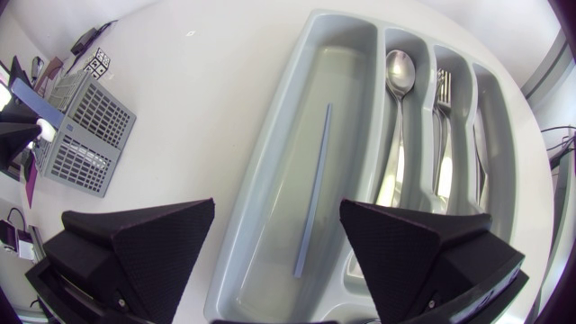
Between the fork near 443,90 and the spot at pixel 279,13, the one that lies farther from the camera is the spot at pixel 279,13.
The thin blue stick near 315,191 has a depth from the camera of 7.3 inches.
Along the viewing axis, the spot at pixel 355,102 lies beyond the spot at pixel 269,228 by 1.4 inches.
